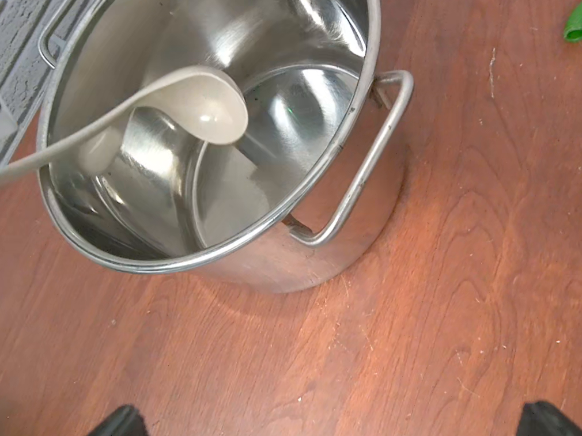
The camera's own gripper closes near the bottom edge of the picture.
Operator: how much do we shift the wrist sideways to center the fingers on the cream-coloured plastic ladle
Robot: 11.3 centimeters to the left
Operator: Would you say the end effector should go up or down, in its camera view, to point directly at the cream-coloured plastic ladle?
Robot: Up
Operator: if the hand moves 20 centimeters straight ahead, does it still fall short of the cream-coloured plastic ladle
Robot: Yes
